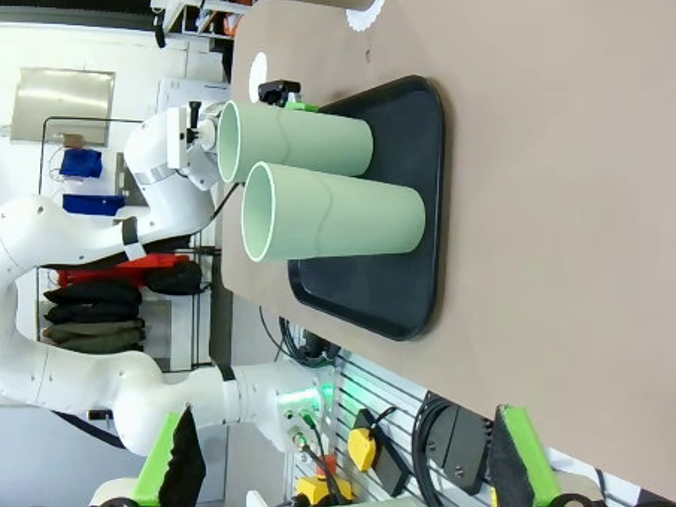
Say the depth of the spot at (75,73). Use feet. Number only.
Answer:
12.5
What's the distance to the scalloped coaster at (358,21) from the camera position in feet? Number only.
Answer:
2.1
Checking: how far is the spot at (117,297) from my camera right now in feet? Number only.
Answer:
12.8
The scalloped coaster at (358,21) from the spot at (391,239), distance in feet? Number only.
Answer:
1.0
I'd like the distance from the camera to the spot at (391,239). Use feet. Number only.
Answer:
1.6
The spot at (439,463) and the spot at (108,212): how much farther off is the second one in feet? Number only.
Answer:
10.3
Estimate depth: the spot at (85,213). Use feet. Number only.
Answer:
12.3
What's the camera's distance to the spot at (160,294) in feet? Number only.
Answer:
13.8
